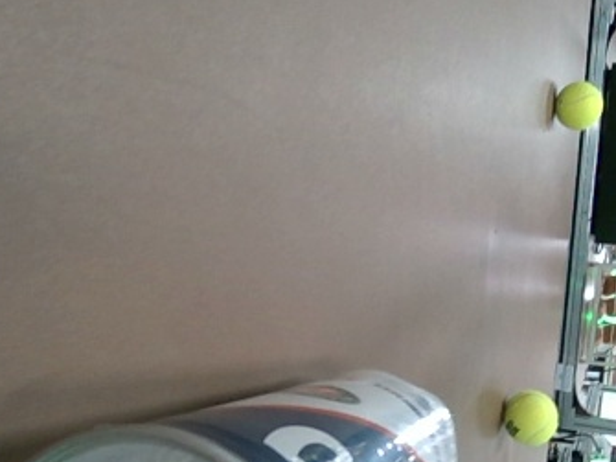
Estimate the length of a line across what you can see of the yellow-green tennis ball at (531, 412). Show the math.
True size ≈ 6.5 cm
Edges: (531, 391), (531, 444)
Size in pixels = 444 - 391 = 53 px
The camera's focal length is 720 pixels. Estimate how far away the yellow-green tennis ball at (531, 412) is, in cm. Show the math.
Distance from the camera = focal length · true size / size in pixels = 720 · 6.5 / 53 = 88.3 cm
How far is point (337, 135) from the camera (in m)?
0.324
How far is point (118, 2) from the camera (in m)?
0.184
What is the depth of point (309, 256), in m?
0.310
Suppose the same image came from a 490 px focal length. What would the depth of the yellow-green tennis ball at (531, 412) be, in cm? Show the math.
Distance from the camera = focal length · true size / size in pixels = 490 · 6.5 / 53 = 60.1 cm
